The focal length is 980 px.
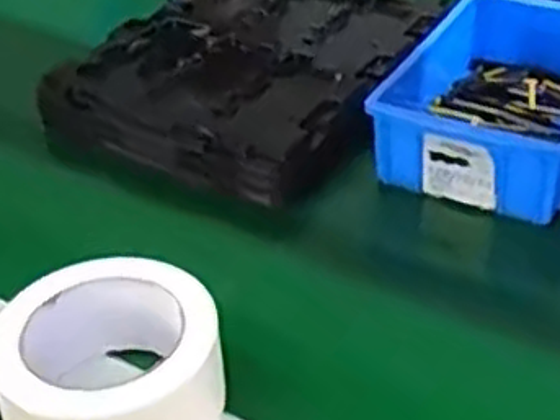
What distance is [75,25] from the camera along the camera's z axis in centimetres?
144.0

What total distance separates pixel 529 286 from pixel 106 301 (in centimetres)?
29.8

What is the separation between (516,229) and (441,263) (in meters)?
0.077

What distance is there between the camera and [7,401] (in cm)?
47.7

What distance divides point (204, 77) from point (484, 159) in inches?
10.02

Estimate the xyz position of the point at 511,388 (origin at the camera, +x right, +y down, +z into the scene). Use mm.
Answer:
(195, 150, 822)

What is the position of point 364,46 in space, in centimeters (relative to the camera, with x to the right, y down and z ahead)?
(6.7, -12.9, 77.7)

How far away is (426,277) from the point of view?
0.778 metres

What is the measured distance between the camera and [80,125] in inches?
29.29

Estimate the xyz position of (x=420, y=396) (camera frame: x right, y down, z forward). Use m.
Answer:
(0.121, 0.161, 0.845)

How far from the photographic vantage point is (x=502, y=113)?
2.404ft

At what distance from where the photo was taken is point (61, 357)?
0.534 metres

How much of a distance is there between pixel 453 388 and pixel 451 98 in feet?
0.827

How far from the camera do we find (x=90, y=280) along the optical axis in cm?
52.0

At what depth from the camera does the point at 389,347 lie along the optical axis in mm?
827

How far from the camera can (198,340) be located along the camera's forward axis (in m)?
0.477

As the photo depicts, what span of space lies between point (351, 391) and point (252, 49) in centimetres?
30.2
